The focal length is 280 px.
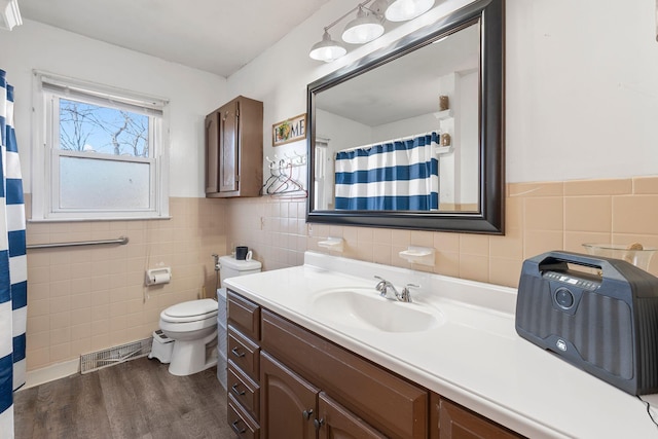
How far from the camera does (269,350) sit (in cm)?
119

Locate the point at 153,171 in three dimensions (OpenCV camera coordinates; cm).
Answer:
(-155, -43, 250)

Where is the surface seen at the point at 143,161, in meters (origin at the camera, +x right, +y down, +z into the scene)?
(-1.61, -0.50, 2.45)

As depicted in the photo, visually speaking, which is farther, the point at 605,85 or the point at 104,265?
the point at 104,265

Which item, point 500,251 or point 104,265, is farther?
point 104,265

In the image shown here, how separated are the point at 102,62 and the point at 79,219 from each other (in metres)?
1.24

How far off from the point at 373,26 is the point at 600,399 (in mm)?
1528

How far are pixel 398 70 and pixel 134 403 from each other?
2490mm

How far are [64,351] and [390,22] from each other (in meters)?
3.05

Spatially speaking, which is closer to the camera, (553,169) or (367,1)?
(553,169)

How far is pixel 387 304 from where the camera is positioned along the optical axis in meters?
1.20

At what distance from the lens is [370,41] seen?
149cm

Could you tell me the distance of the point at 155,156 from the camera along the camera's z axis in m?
2.50

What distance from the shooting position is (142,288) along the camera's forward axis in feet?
7.89

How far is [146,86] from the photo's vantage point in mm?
2398

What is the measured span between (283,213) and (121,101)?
1.68m

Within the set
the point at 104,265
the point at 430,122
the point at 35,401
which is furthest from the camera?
the point at 104,265

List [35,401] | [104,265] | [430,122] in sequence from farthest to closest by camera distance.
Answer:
[104,265]
[35,401]
[430,122]

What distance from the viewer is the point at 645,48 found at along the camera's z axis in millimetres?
786

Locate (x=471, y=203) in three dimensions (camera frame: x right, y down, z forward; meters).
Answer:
(0.57, -0.07, 1.12)

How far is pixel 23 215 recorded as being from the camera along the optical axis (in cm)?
178

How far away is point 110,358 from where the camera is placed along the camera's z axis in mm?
2246

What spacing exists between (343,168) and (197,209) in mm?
1709
